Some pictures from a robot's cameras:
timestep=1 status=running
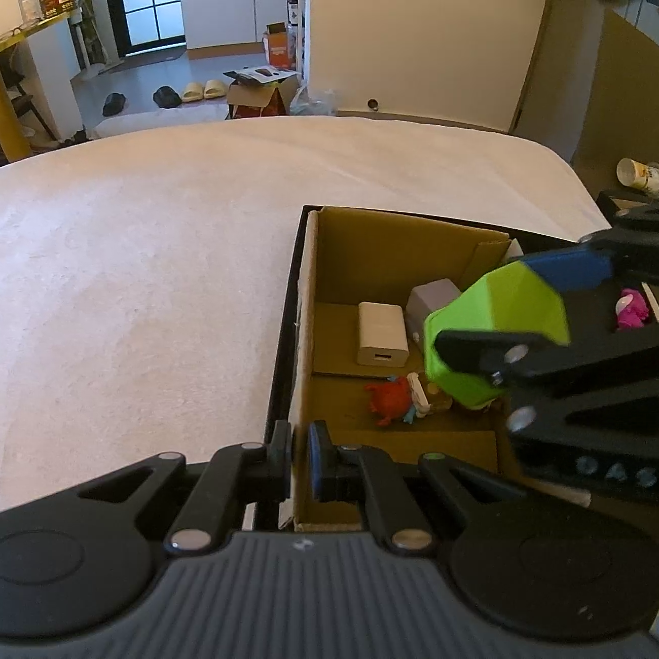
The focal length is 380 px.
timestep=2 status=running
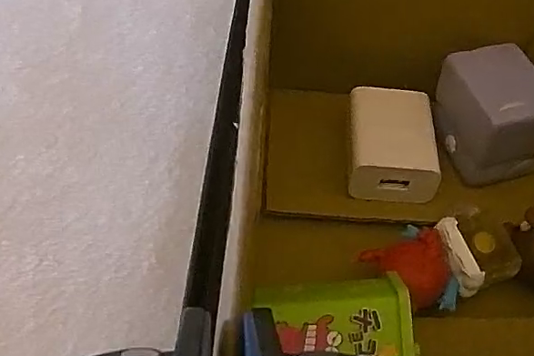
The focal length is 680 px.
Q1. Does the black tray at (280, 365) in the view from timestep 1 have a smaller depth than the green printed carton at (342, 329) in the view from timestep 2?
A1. No

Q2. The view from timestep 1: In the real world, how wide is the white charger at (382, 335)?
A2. 37mm

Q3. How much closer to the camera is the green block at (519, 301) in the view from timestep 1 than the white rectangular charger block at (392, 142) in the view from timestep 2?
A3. 143mm

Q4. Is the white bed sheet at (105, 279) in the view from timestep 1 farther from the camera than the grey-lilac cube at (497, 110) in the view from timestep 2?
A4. Yes

